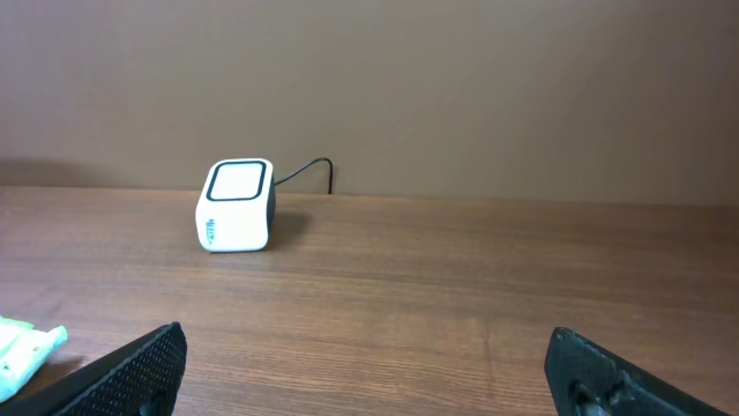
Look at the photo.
### What direction, left or right, puts the gripper in line with the green packet?
left

### How much more forward travel do the fingers need to be level with the green packet?
approximately 17.1 cm

